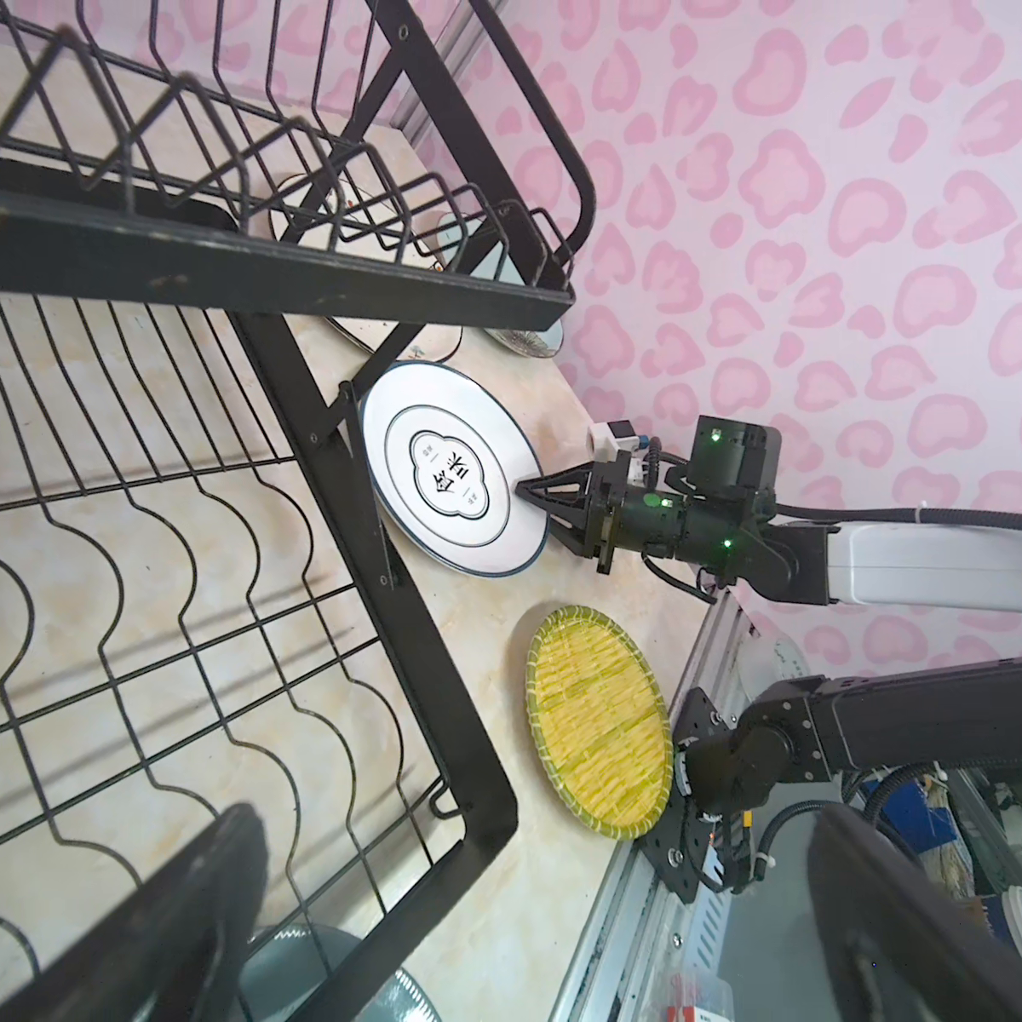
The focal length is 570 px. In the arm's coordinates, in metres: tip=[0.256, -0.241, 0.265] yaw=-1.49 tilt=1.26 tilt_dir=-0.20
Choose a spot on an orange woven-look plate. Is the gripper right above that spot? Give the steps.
Orange woven-look plate: pixel (594, 700)
Going straight down, the gripper lands at: (129, 949)
Error right in the picture ~ 0.296 m
Error up in the picture ~ 0.176 m
Picture right, in the arm's axes = (cos(yaw), sin(yaw)) = (cos(-1.49), sin(-1.49)) = (0.081, -0.997)
Picture up, in the arm's axes = (-sin(yaw), cos(yaw)) = (0.997, 0.081)
Move = error right * picture right + error up * picture up = 0.296 * (0.081, -0.997) + 0.176 * (0.997, 0.081) = (0.199, -0.281) m
Target = tip + move = (0.256, -0.241) + (0.199, -0.281) = (0.455, -0.522) m
Distance to move = sqrt(0.199**2 + (-0.281)**2) = 0.344 m
Lined up (within 0.02 m)? 0.344 >= 0.02, so no
